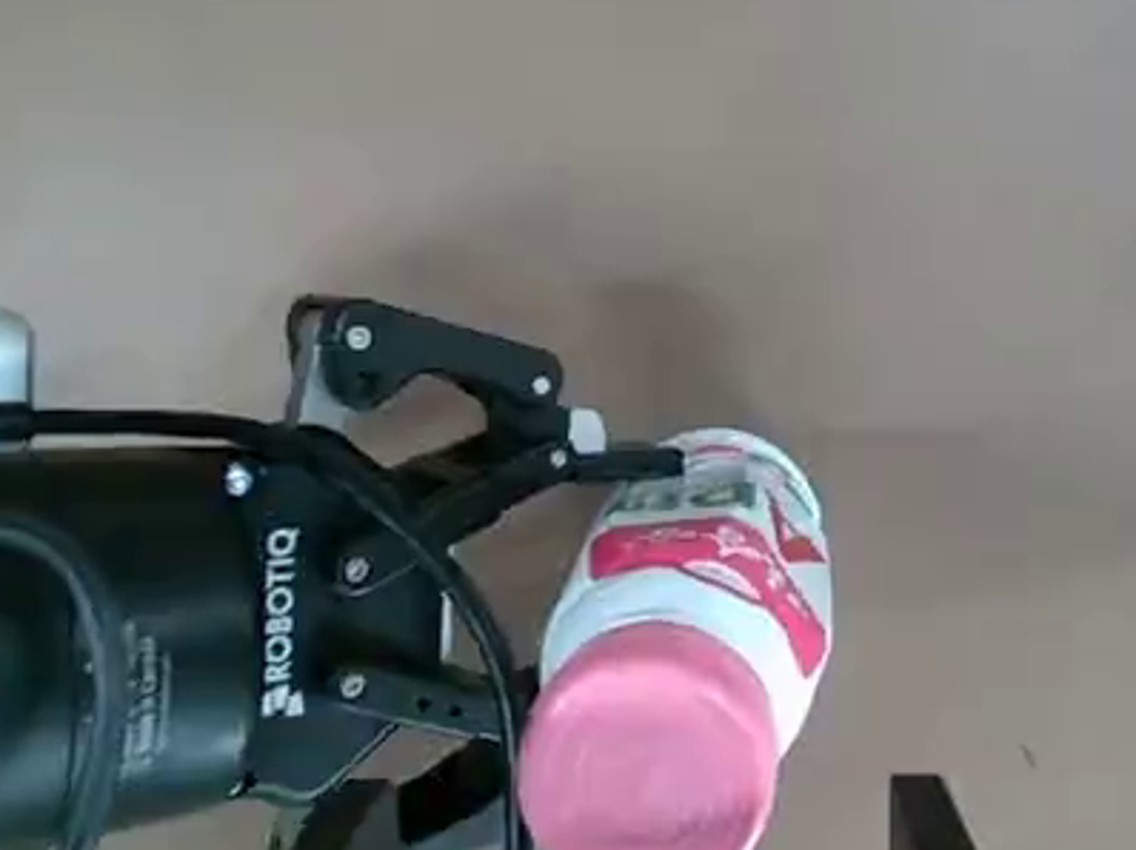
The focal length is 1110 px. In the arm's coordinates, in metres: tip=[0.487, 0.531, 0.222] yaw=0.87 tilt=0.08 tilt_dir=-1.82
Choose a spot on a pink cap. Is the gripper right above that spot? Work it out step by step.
Pink cap: pixel (646, 765)
Where the gripper would land: (661, 766)
Offset right in the image ≈ -0.002 m
Offset up in the image ≈ -0.001 m
Image right, in the arm's axes = (cos(yaw), sin(yaw)) = (cos(0.87), sin(0.87)) = (0.645, 0.764)
Image up, in the arm's axes = (-sin(yaw), cos(yaw)) = (-0.764, 0.645)
Move = offset right * image right + offset up * image up = -0.002 * (0.645, 0.764) + (-0.001) * (-0.764, 0.645) = (-0.001, -0.002) m
Goal = tip + move = (0.487, 0.531) + (-0.001, -0.002) = (0.486, 0.529) m
Length of the move = sqrt((-0.001)^2 + (-0.002)^2) = 0.002 m
Lined up (within 0.02 m)? 0.002 < 0.02, so yes
